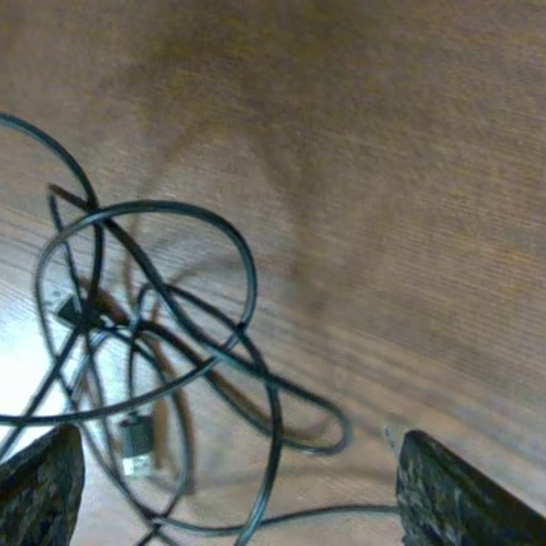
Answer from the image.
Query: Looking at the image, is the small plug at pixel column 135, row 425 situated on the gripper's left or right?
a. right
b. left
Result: b
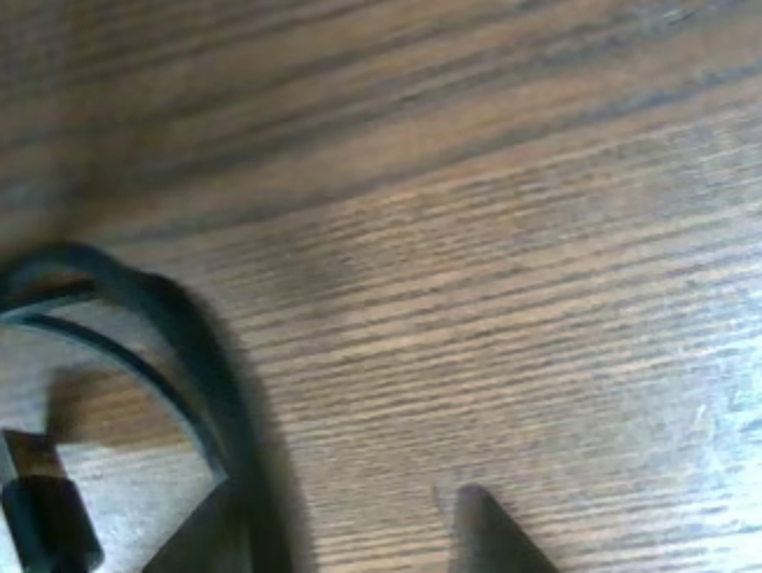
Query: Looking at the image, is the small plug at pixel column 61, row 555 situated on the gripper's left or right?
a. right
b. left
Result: b
